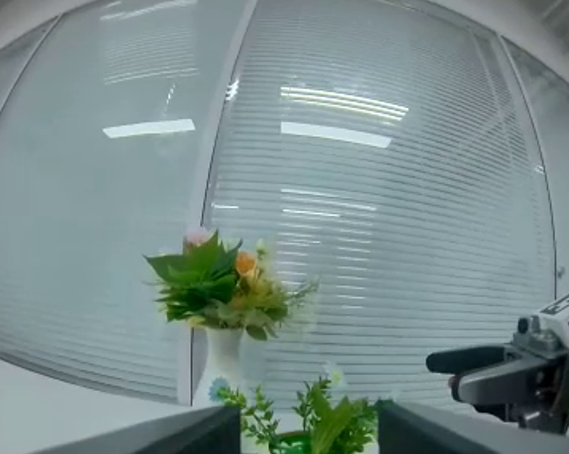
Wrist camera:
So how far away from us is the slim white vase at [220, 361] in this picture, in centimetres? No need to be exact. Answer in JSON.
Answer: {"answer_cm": 29}
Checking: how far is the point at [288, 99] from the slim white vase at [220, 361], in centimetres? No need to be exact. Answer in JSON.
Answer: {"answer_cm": 62}
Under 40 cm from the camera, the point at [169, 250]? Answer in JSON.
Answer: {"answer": false}
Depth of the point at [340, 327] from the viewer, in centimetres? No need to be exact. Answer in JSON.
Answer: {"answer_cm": 47}
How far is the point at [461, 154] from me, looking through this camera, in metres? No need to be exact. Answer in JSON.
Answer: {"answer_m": 0.59}
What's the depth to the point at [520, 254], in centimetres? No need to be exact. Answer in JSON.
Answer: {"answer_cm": 51}
